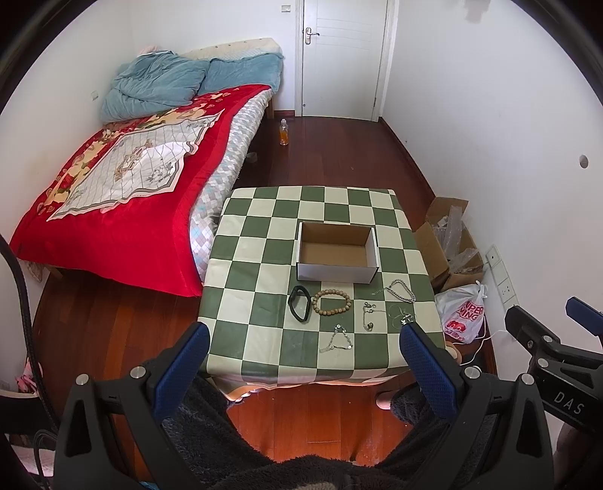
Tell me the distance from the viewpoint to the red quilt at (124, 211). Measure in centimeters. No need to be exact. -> 60 centimeters
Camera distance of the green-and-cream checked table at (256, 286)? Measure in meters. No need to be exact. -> 0.53 meters
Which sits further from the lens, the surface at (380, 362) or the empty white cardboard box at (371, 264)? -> the empty white cardboard box at (371, 264)
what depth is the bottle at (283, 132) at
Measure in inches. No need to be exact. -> 67 inches
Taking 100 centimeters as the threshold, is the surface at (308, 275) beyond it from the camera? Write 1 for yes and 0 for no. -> 0
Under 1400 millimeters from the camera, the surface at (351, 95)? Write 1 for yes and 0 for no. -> 0
